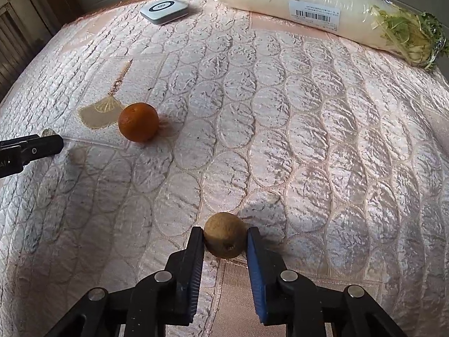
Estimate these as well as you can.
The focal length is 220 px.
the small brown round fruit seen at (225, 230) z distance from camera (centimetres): 11.0
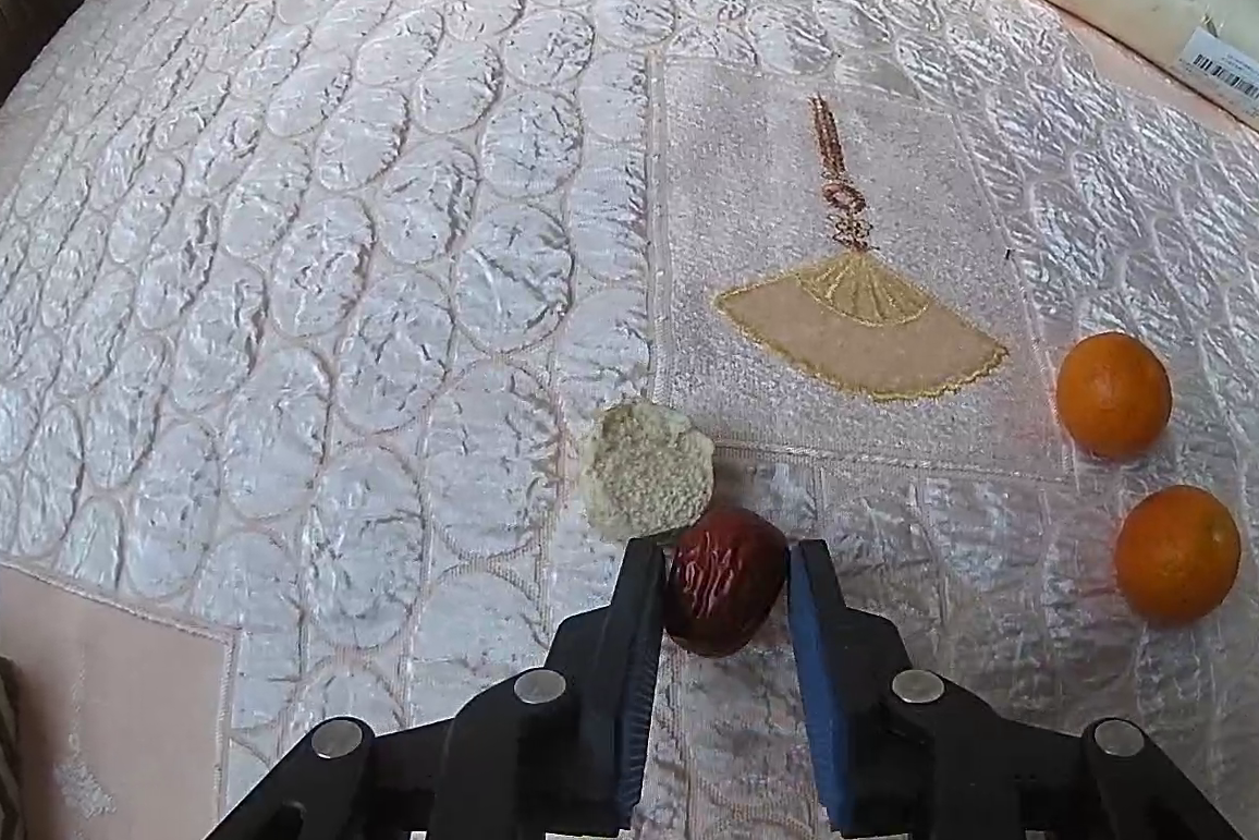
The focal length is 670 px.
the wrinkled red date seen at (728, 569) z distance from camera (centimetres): 11.7
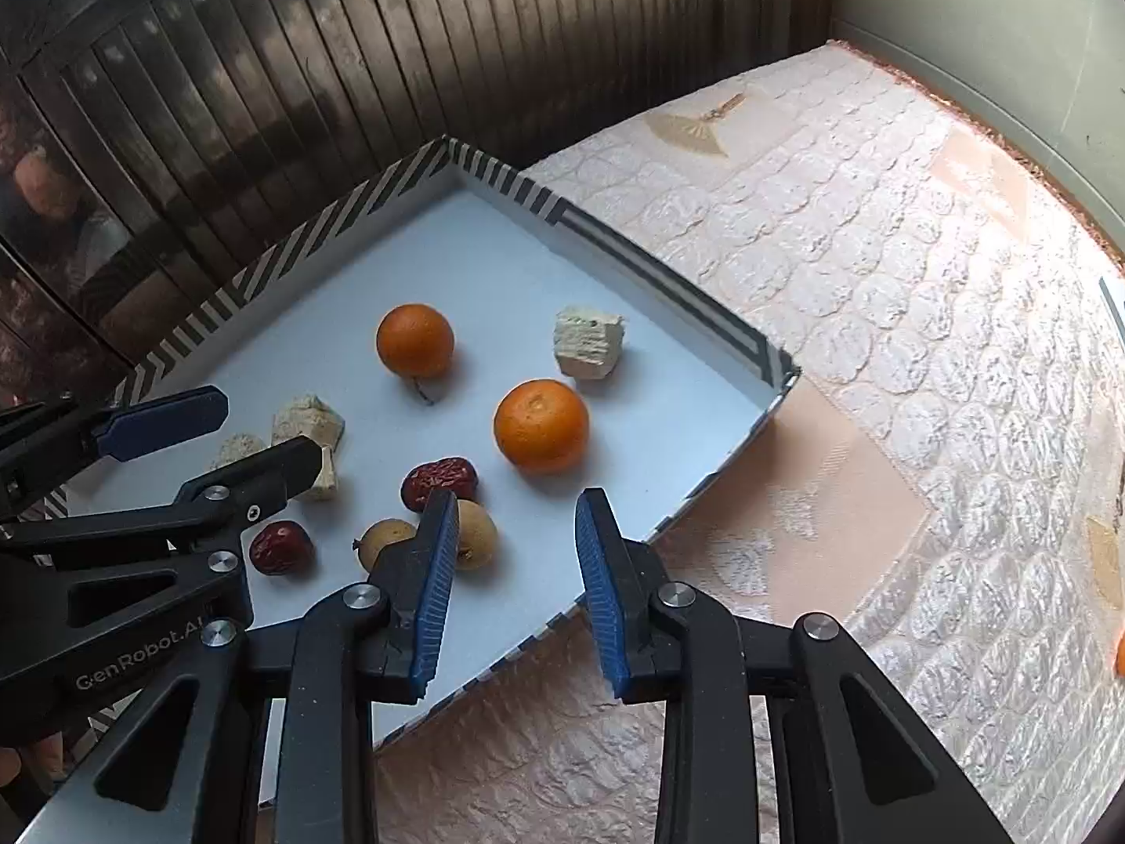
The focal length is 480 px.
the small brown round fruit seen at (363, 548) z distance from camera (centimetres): 15.9
